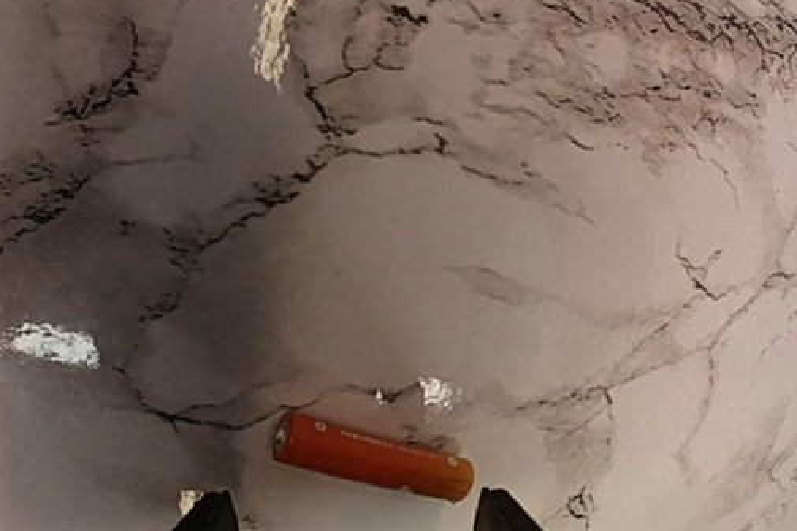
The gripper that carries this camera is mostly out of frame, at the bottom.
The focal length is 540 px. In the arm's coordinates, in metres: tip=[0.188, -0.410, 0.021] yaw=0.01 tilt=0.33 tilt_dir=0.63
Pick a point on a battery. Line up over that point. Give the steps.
Battery: pixel (317, 444)
Going straight down, the gripper lands at: (339, 478)
Gap right in the picture ≈ -0.005 m
Gap up in the picture ≈ 0.015 m
Picture right, in the arm's axes = (cos(yaw), sin(yaw)) = (cos(0.01), sin(0.01)) = (1.000, 0.010)
Picture up, in the arm's axes = (-sin(yaw), cos(yaw)) = (-0.010, 1.000)
Move = gap right · picture right + gap up · picture up = -0.005 · (1.000, 0.010) + 0.015 · (-0.010, 1.000) = (-0.005, 0.015) m
Target = tip + move = (0.188, -0.410) + (-0.005, 0.015) = (0.183, -0.395) m
Distance to move = √((-0.005)² + 0.015²) = 0.016 m
Lined up to begin with (within 0.02 m)? 0.016 < 0.02, so yes
